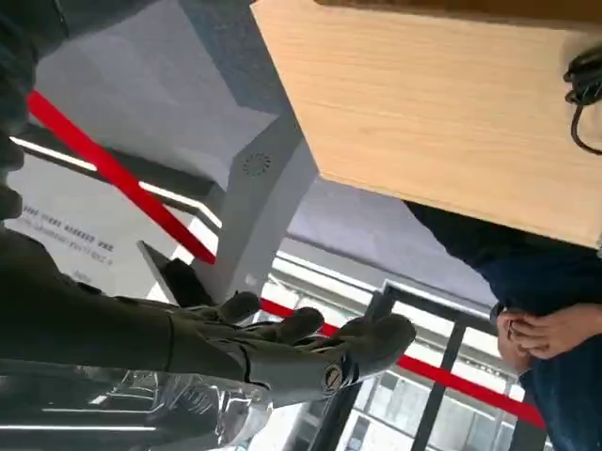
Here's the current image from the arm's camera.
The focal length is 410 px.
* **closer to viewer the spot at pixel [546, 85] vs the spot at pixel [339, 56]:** the spot at pixel [546, 85]
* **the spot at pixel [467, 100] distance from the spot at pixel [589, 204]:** 190 mm
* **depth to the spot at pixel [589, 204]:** 426 mm
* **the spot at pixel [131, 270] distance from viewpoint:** 2882 mm
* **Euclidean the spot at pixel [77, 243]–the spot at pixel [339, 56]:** 3291 mm
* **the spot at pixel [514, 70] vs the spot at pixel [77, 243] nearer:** the spot at pixel [514, 70]
